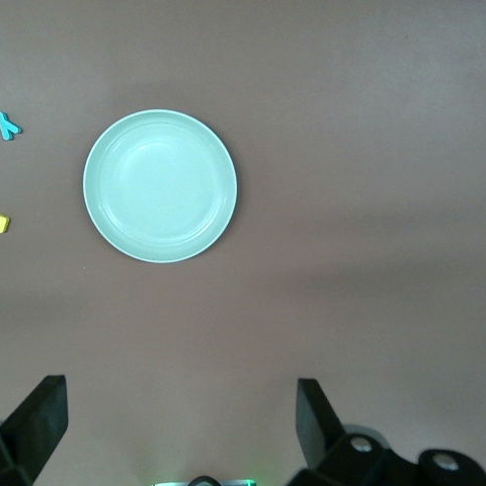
Q1. From this vantage point, how far off is the green plate at [159, 185]? Answer in a sentence.
A1. I'd say 528mm.

Q2. Does the green plate at [159, 185] measure less than 100mm from side to side?
A2. no

